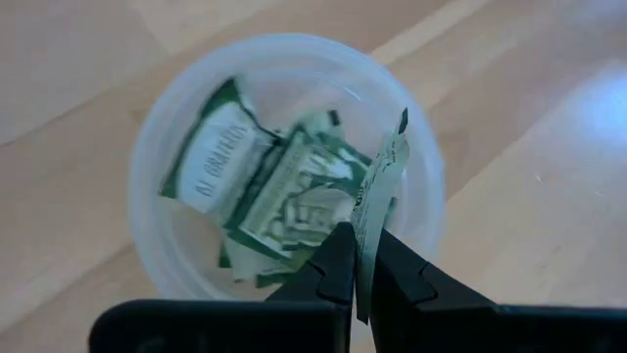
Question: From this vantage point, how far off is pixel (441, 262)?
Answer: 17.7 cm

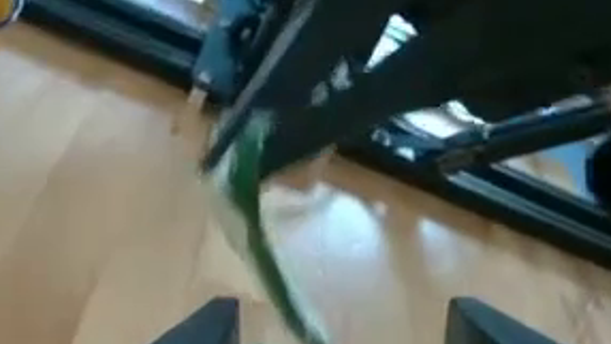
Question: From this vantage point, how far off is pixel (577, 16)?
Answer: 12.7 cm

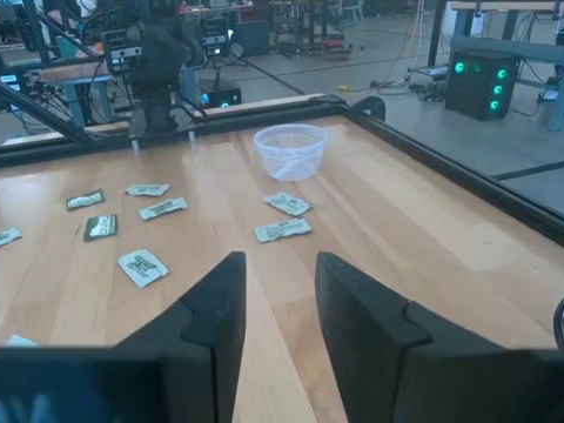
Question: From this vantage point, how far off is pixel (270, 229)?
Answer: 43.5 cm

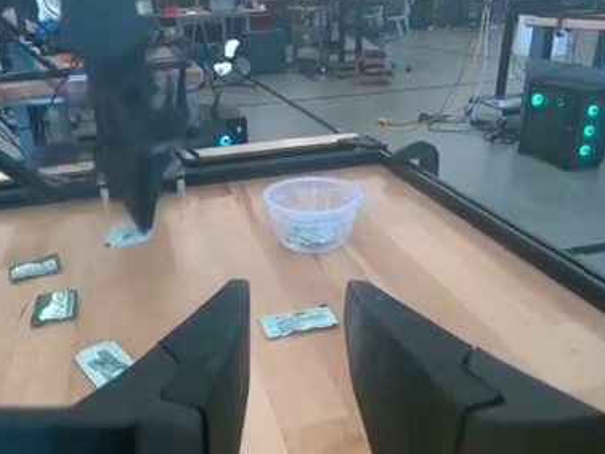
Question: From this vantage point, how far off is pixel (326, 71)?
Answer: 507.7 cm

